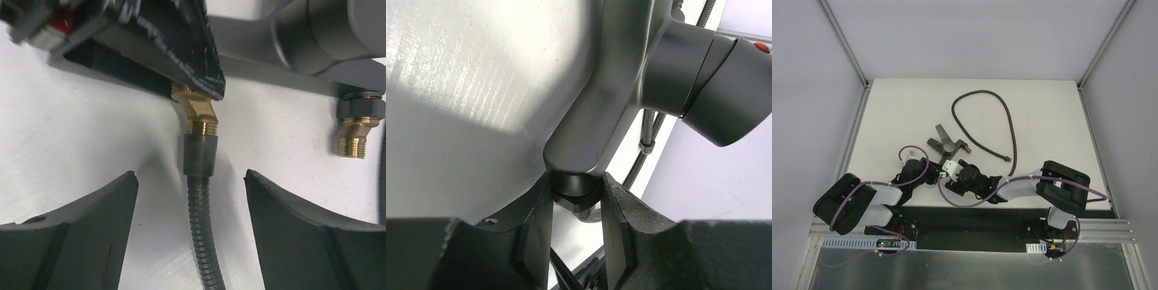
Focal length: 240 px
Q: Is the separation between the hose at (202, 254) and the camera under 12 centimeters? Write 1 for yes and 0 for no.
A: 0
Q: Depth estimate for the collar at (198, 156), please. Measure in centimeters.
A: Approximately 14 centimeters.
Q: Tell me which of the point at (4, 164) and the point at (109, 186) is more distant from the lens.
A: the point at (4, 164)
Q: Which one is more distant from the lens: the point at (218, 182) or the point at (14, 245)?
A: I think the point at (218, 182).
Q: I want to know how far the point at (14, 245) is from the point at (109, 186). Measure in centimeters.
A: My estimate is 6 centimeters.
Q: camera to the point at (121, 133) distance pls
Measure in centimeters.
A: It's roughly 16 centimeters from the lens.
